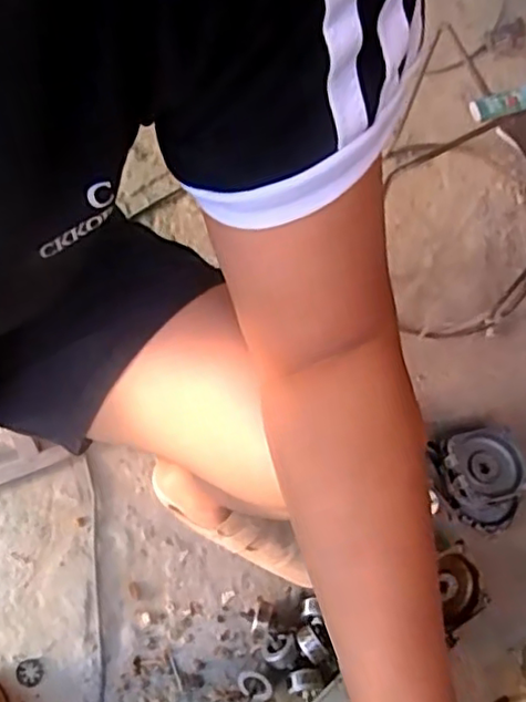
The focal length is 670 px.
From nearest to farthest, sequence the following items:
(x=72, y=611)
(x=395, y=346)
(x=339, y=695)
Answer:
(x=395, y=346) → (x=339, y=695) → (x=72, y=611)

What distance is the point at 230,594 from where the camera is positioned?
0.781m

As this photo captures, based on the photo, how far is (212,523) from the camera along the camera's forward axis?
741 mm

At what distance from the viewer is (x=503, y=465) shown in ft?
2.547

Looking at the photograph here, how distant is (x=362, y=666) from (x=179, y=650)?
0.538m

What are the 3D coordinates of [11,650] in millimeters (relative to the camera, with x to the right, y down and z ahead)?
(-305, 364, 754)

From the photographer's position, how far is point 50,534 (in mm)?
799

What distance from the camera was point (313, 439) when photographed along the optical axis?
0.319 metres

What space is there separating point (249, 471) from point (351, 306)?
6.21 inches

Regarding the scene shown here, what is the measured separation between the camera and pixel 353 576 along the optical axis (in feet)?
0.984

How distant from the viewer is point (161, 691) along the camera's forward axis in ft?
2.432

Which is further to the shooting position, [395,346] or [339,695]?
[339,695]

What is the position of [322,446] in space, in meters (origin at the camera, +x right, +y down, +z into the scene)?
(0.028, 0.047, 0.316)

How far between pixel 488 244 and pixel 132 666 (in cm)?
73.0

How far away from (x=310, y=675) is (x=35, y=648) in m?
0.330

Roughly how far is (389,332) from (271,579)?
54.0 cm

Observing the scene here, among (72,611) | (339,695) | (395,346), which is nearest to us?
(395,346)

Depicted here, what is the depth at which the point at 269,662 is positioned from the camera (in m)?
0.733

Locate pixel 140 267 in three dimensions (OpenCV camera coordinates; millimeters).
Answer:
(-89, -56, 479)

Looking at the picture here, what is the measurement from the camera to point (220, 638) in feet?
2.502

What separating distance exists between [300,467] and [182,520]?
0.492 metres

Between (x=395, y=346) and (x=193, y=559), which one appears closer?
(x=395, y=346)
